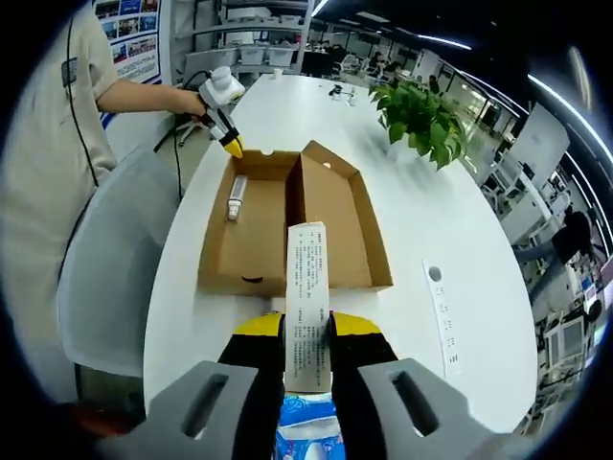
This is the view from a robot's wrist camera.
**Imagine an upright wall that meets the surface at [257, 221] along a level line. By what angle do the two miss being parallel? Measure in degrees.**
About 89 degrees

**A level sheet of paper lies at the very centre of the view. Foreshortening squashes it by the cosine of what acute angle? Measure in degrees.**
About 37 degrees

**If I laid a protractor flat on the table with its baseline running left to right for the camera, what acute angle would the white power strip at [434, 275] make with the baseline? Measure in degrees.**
About 83 degrees

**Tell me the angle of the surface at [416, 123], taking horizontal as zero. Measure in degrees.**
About 77 degrees

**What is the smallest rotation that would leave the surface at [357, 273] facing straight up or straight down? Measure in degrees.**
About 31 degrees

